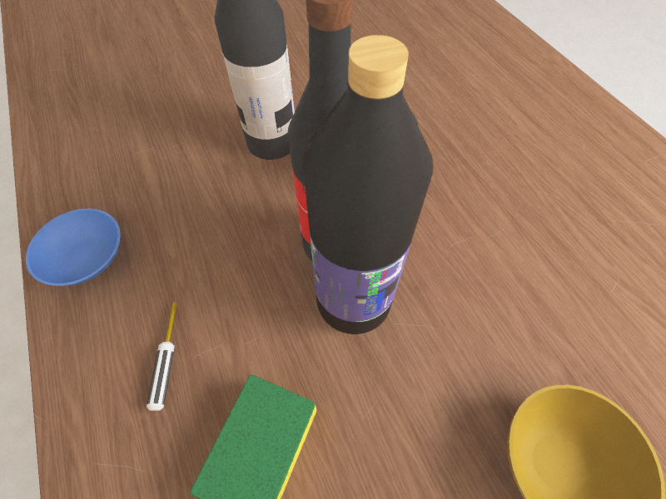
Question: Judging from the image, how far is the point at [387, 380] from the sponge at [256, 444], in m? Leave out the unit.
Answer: 0.146

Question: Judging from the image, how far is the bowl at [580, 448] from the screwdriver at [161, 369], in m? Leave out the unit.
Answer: 0.422

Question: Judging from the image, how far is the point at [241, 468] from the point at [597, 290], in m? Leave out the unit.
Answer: 0.437

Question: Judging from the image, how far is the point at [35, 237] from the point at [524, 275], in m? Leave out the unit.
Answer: 0.592

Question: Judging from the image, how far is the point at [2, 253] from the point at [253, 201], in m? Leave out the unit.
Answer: 1.197

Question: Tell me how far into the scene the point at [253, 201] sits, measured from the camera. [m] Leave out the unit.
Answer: 0.543

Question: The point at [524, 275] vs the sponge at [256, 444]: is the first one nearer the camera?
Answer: nope

